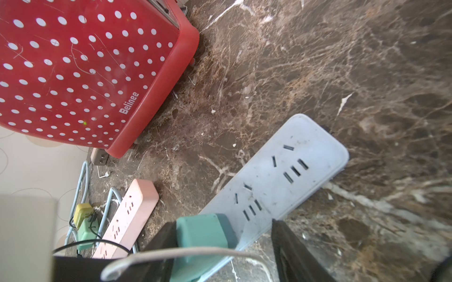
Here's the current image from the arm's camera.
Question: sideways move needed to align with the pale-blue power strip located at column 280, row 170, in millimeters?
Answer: right by 39

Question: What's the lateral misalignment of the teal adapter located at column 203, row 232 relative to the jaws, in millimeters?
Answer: left by 15

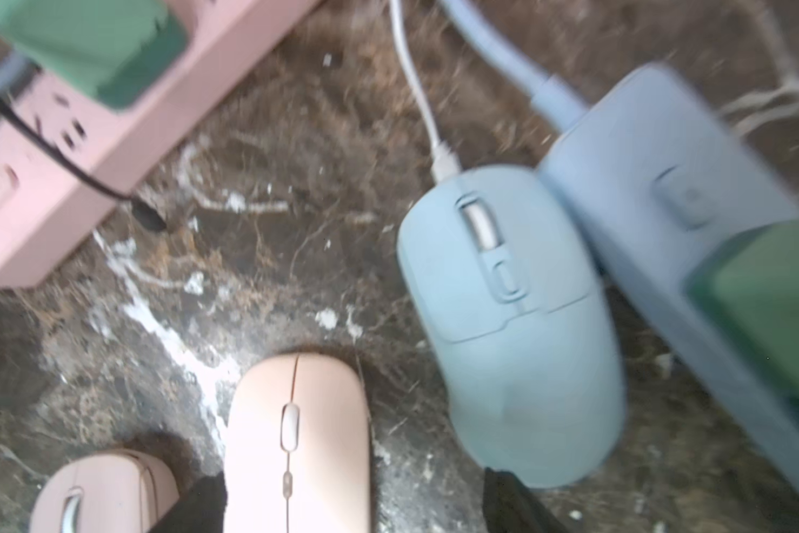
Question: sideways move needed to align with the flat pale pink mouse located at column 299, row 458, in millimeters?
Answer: left by 21

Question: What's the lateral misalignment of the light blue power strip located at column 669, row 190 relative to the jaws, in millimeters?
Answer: right by 96

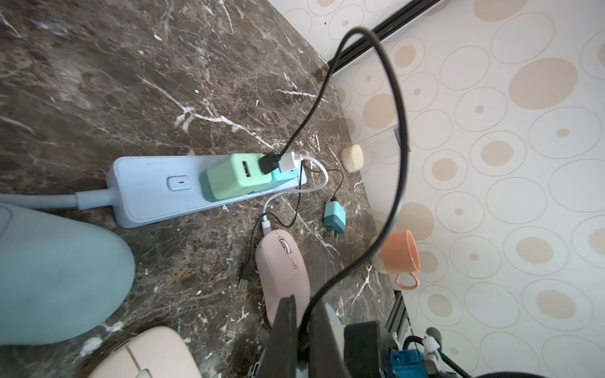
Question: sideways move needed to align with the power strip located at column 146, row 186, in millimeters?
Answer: left by 107

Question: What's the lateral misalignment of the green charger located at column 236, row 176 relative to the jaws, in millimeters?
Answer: left by 47

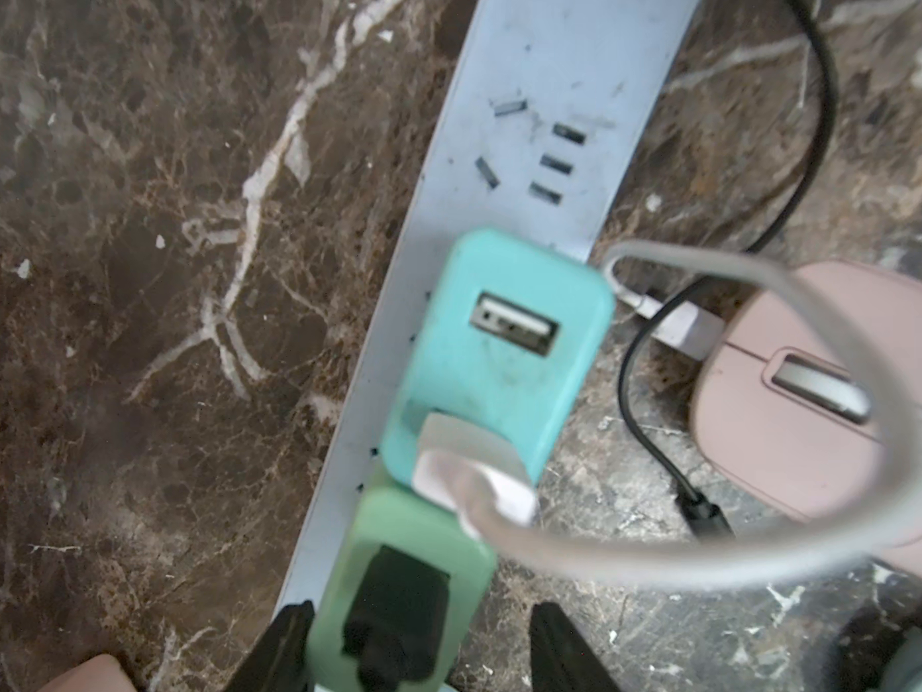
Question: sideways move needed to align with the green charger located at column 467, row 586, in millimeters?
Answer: right by 7

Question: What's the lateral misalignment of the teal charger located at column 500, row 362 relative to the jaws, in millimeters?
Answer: right by 12

